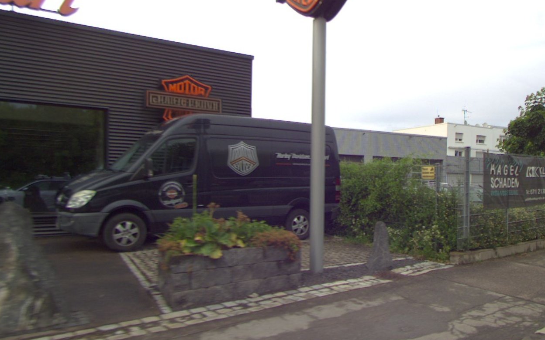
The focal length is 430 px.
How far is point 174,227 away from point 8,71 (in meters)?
6.03

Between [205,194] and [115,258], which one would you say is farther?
[205,194]

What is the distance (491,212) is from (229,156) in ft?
17.7

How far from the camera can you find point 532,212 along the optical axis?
946 cm

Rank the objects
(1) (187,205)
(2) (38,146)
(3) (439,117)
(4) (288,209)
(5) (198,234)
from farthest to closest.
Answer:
(3) (439,117) > (2) (38,146) > (4) (288,209) > (1) (187,205) > (5) (198,234)

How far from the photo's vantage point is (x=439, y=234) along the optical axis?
25.0ft

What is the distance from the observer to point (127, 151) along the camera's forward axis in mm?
9723

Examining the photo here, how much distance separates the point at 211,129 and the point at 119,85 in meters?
2.73

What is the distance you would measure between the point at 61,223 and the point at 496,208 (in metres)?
8.28

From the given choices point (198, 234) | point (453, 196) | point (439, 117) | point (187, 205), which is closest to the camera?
point (198, 234)

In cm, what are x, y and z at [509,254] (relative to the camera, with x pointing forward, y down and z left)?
(832, 166, -485)

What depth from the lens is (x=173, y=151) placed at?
842cm

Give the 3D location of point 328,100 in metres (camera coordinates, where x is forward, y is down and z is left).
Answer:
(6.62, -1.03, -0.87)

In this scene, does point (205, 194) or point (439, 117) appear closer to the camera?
point (205, 194)

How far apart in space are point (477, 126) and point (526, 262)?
61572mm

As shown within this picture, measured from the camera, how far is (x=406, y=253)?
26.8 feet

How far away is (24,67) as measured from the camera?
9.39 metres

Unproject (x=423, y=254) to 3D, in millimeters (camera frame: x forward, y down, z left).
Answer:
(7802, 1529, -2822)

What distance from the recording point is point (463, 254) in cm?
735

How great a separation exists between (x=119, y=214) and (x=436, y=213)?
19.4ft

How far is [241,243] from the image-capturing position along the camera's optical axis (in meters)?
5.60

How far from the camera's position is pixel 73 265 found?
6.74 metres

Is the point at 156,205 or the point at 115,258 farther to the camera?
the point at 156,205
